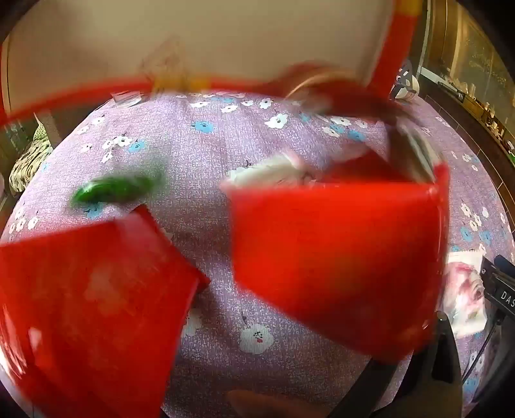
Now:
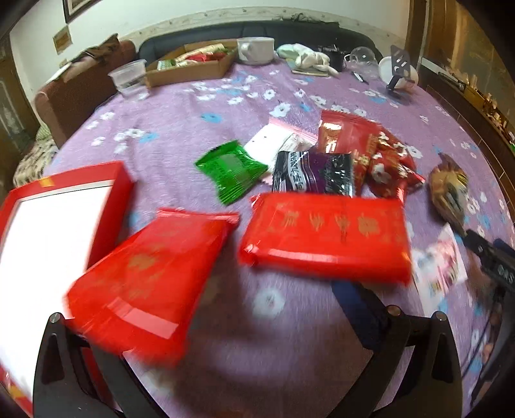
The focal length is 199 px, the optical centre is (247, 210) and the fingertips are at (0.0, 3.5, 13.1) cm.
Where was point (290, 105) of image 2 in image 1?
[288, 116]
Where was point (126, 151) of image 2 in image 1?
[112, 161]
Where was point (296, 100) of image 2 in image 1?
[294, 109]
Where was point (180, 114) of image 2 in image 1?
[171, 122]
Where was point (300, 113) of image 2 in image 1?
[298, 125]
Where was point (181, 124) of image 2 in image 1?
[170, 133]
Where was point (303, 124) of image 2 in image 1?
[301, 139]
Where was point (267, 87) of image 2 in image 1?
[264, 97]
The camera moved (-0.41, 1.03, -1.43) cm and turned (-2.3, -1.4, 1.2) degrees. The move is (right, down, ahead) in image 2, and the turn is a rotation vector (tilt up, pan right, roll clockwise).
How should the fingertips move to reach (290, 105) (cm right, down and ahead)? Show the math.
Match in image 1: (288, 116)
Lens distortion: too large to triangulate
Depth ≈ 21.6 cm
Right of the camera ≈ 5.3 cm
Down from the camera ≈ -13.0 cm
Offset = (right, down, depth) - fingertips = (5.3, -13.0, 21.6) - (0.0, 3.5, 13.1) = (5.3, -16.5, 8.5) cm
Would closing now pinch that exact spot? no
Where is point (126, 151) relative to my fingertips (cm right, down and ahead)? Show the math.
Match in image 1: (112, 161)
Lens distortion: too large to triangulate
Depth ≈ 19.5 cm
Right of the camera ≈ -14.3 cm
Down from the camera ≈ -7.0 cm
Offset = (right, down, depth) - fingertips = (-14.3, -7.0, 19.5) - (0.0, 3.5, 13.1) = (-14.3, -10.5, 6.4) cm
Would closing now pinch that exact spot? no
